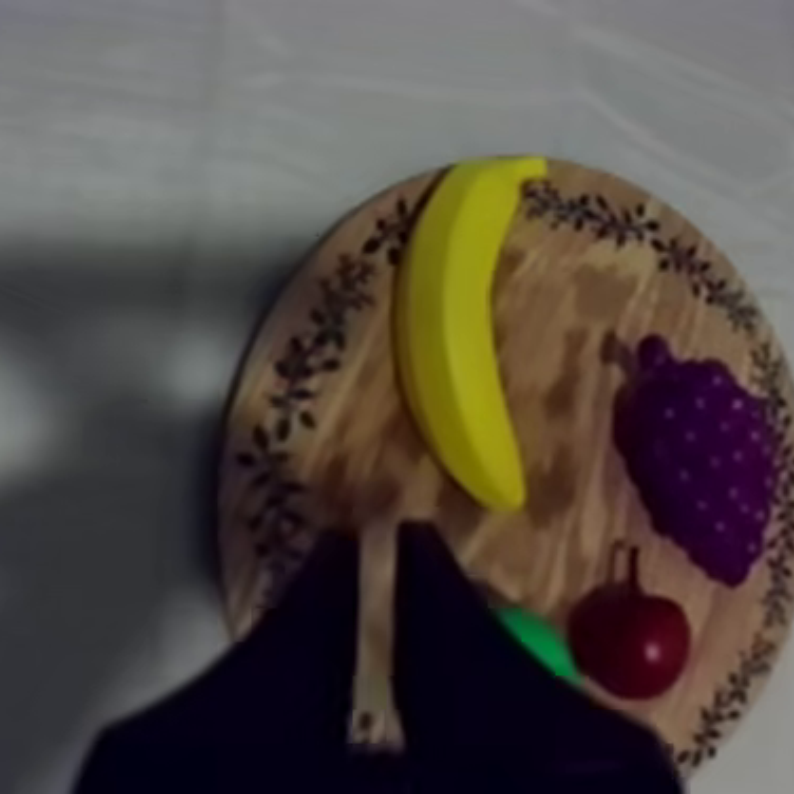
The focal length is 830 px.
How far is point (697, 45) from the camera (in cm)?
41.1
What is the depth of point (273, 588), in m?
0.286
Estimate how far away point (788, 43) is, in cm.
44.7
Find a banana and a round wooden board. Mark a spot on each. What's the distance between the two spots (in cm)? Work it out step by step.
Banana: pixel (448, 364), depth ≈ 29.1 cm
Round wooden board: pixel (615, 277), depth ≈ 36.3 cm
Gap in the image plane ≈ 9.1 cm
Depth gap = 36.3 − 29.1 = 7.2 cm
Total distance = √(gap in the image plane² + depth gap²) = √(9.1² + 7.2²) = 11.6 cm
